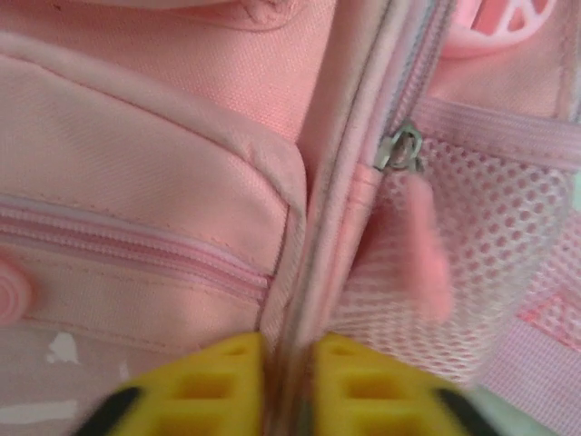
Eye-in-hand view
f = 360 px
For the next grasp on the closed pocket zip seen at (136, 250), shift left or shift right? left
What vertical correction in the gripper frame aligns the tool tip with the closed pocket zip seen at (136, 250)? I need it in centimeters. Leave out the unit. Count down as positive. -2.6
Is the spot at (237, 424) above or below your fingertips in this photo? below
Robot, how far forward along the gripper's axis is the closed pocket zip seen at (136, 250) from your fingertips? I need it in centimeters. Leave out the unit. 0.7
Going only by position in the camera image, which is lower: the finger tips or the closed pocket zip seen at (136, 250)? the finger tips
